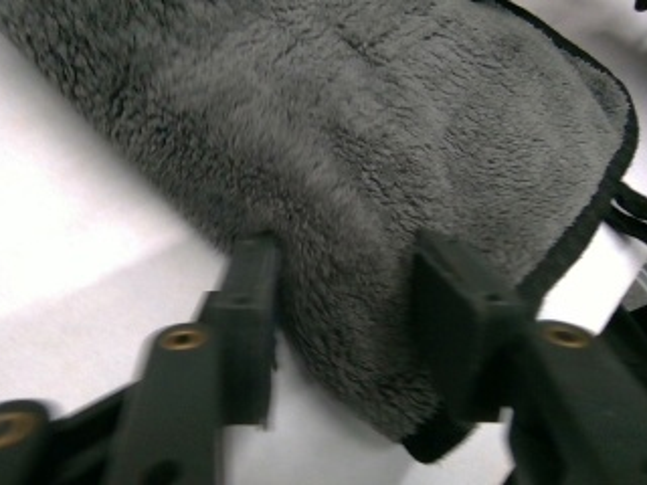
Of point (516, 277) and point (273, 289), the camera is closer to point (273, 289).
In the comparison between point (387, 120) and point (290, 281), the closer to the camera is point (290, 281).
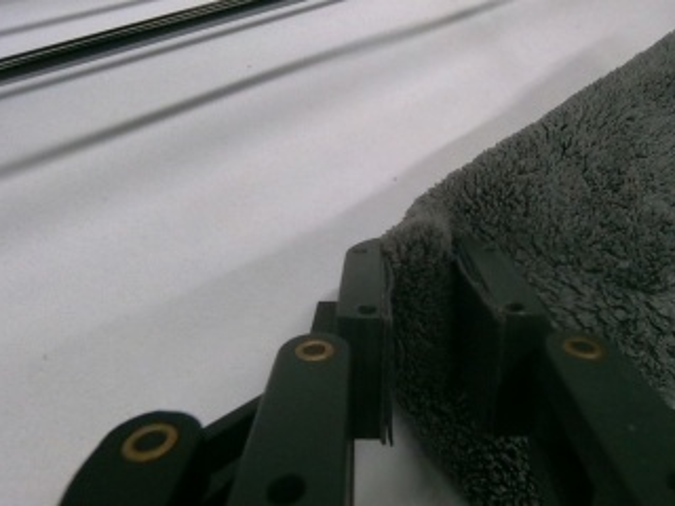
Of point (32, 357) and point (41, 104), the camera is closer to point (32, 357).
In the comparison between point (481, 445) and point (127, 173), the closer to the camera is point (481, 445).
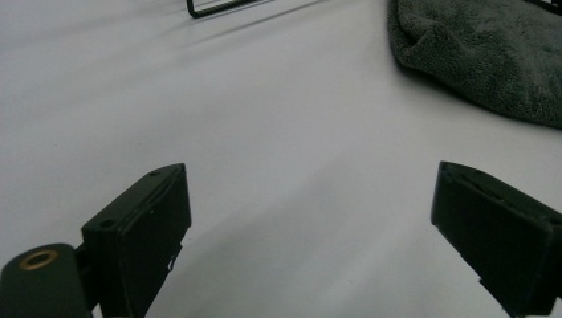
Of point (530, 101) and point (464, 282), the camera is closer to point (464, 282).
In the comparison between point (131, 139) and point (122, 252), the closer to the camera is point (122, 252).
